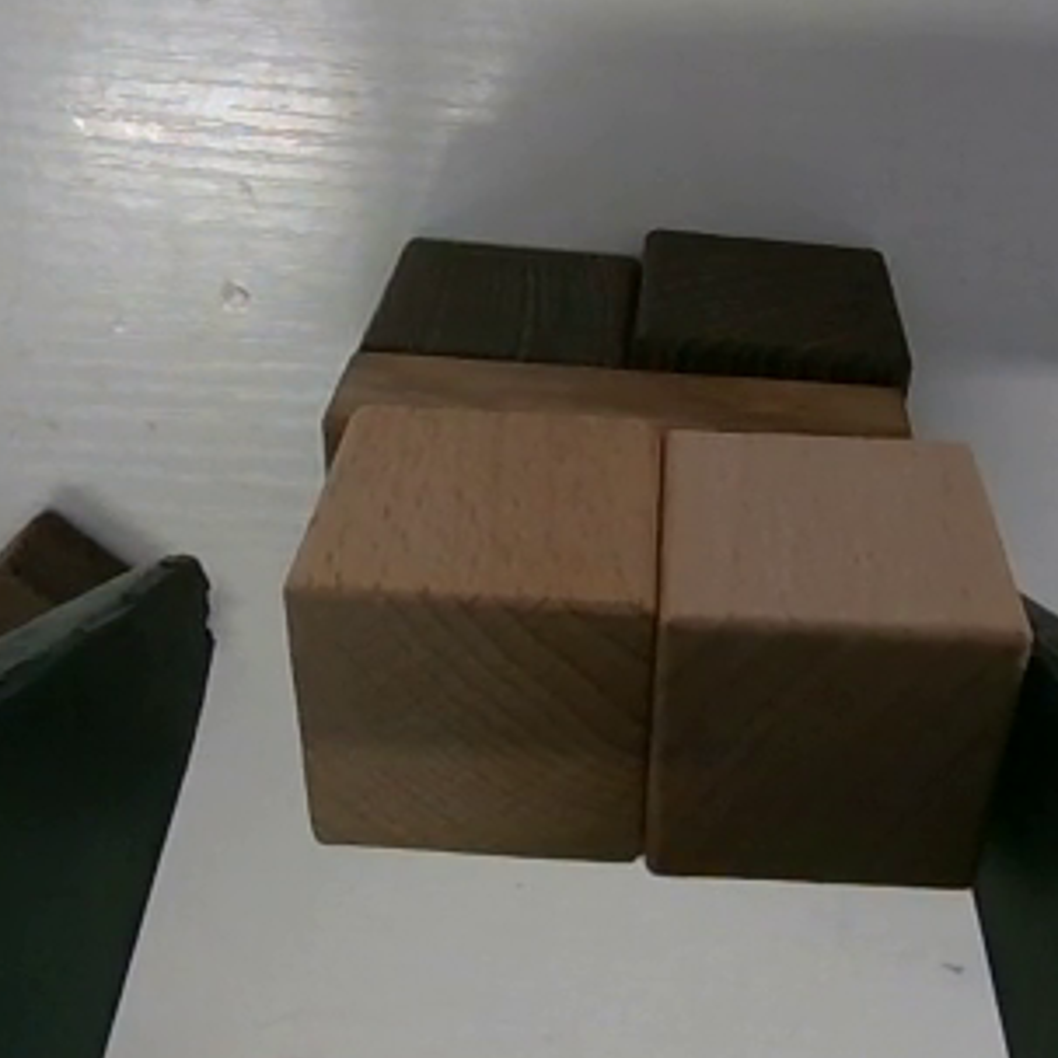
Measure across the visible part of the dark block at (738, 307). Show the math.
Physical span ≈ 2.9 cm
Edge pixels: (642, 298), (899, 322)
Apparent span = √((899 - 642)² + (322 - 298)²) = 258 px
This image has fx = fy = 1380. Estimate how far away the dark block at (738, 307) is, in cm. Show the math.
Distance from the camera = focal length · physical span / apparent span = 1380 · 2.9 / 258 = 15.5 cm
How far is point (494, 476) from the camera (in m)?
0.124
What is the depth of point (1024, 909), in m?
0.118
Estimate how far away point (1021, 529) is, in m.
0.190
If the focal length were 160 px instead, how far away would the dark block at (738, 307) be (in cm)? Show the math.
Distance from the camera = focal length · physical span / apparent span = 160 · 2.9 / 258 = 1.8 cm
